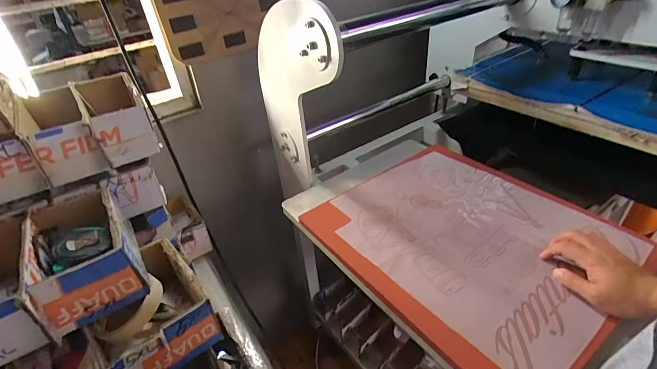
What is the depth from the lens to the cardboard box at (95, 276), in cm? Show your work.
Edge pixels: (20, 297), (136, 239)
True size parallel to the image plane ≈ 15.6 cm
Size in pixels = sqrt((136 - 20)^2 + (297 - 239)^2) = 130 px
Focal length ≈ 350 px
Distance from the camera = focal length * true size / size in pixels = 350 * 15.6 / 130 = 42.0 cm
